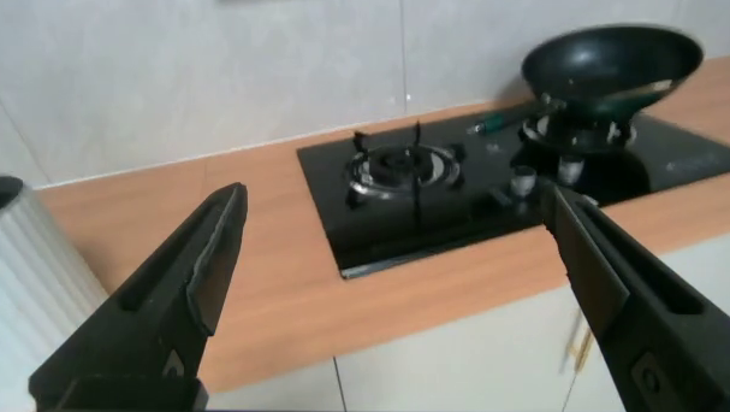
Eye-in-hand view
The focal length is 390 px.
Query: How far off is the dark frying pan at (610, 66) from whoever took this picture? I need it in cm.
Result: Maybe 75.0 cm.
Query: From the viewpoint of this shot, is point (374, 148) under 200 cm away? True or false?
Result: true
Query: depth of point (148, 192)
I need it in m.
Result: Around 0.740 m.
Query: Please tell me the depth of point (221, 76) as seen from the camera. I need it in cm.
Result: Its depth is about 83.4 cm.
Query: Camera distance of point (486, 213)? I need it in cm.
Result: It's 60.9 cm away.
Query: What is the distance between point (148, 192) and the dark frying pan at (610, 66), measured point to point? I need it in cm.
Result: I get 91.5 cm.
